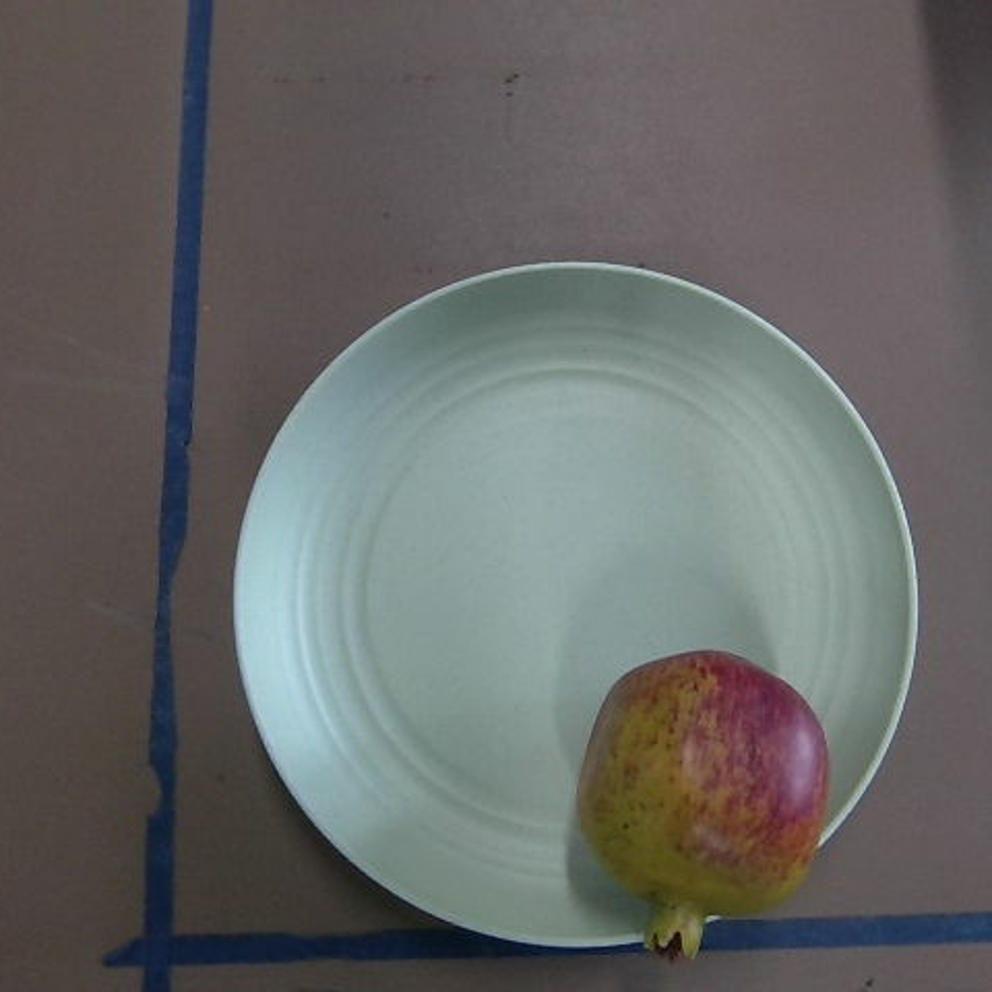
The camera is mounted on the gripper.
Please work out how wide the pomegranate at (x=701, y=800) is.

About 3.0 inches.

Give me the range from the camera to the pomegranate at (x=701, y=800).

About 10.3 inches.

